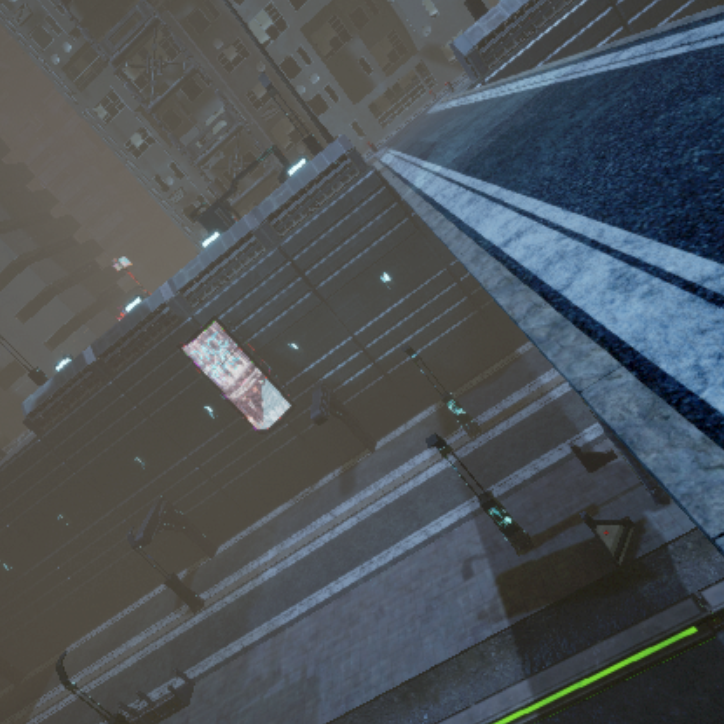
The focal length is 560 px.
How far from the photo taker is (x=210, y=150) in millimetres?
36252

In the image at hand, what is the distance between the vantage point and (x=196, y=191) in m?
39.7

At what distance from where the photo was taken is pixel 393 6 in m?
37.3

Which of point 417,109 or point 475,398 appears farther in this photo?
point 417,109

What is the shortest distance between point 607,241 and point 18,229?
162 ft

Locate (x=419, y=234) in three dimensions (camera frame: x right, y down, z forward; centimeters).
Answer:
(278, -636, 2755)

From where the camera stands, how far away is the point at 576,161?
677cm

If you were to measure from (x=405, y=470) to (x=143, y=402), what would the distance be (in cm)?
1475

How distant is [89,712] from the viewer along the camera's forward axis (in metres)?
29.0

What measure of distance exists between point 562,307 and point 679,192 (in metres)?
1.35

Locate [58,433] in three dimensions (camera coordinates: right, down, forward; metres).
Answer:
(-17.35, 4.02, 30.97)

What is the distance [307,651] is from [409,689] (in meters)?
5.35

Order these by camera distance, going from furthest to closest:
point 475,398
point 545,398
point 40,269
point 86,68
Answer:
point 40,269 > point 86,68 > point 475,398 > point 545,398

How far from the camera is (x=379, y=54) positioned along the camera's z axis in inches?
1604

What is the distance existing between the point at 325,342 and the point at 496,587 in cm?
1496

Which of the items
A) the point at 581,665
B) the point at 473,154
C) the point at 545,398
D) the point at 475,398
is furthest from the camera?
the point at 475,398

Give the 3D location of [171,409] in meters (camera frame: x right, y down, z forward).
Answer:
(-10.65, 2.56, 30.59)

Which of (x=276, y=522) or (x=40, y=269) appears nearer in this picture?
(x=276, y=522)

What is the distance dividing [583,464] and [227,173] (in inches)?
1178

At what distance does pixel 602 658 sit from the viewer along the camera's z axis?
15511 millimetres

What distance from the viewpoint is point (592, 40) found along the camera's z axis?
79.9ft

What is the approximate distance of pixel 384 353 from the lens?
98.1 feet

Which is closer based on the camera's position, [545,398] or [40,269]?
[545,398]
